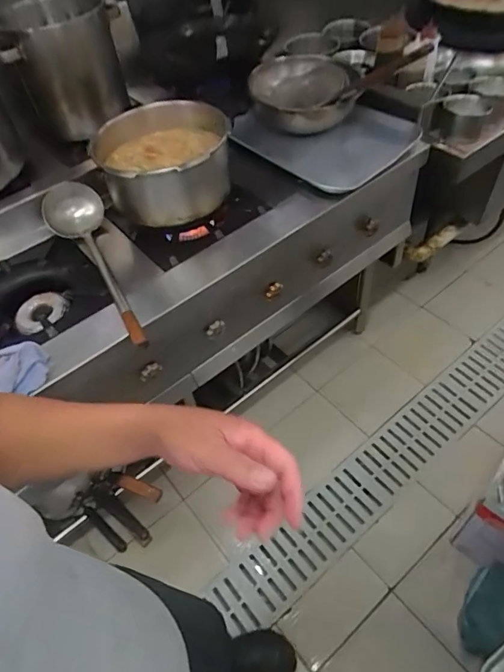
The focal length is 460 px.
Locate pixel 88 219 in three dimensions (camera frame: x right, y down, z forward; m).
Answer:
(-0.382, -0.274, 1.081)

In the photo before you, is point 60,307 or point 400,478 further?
point 400,478

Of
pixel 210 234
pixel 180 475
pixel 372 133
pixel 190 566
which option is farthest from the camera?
pixel 180 475

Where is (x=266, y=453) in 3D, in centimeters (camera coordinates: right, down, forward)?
(1.2, 9.7, 38.0)

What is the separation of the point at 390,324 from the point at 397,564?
0.95 meters

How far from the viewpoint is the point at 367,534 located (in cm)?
142.5

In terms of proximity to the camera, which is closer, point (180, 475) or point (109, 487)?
point (109, 487)

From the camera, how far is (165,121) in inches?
41.24

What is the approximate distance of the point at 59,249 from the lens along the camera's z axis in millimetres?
1036

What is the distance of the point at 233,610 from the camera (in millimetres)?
1322

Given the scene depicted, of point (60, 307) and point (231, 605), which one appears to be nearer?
point (60, 307)

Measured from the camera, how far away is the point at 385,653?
4.047 feet

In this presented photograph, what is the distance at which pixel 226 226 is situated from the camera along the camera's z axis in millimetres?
1082

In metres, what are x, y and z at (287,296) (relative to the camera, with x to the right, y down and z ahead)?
(0.091, -0.100, 1.178)

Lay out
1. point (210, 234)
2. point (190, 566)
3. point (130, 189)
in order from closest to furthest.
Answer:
point (130, 189) < point (210, 234) < point (190, 566)

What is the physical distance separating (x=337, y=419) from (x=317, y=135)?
3.124 feet

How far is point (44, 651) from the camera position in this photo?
26.8 centimetres

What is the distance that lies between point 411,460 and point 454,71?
4.041ft

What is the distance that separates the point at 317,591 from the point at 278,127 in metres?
1.30

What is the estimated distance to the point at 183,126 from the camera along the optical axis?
3.437 feet

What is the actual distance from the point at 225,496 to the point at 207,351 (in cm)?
66.2

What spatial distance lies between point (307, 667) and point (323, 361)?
3.429ft

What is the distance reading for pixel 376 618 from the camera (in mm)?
1283
